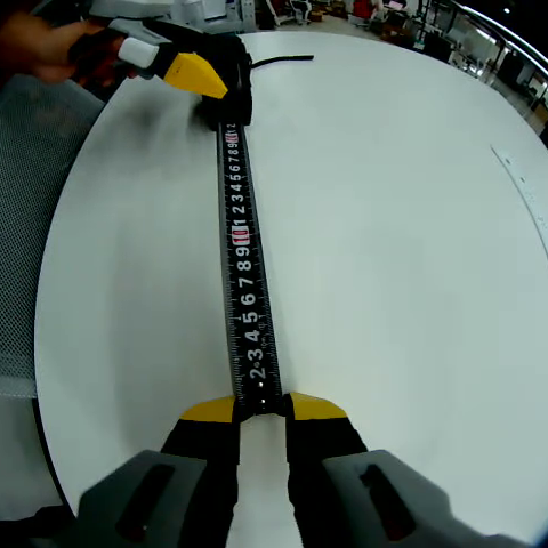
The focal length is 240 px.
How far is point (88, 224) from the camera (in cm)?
16.7
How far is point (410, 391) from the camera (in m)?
0.118
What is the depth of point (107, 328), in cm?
13.8
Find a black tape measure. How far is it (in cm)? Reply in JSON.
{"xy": [252, 348], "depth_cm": 11.4}
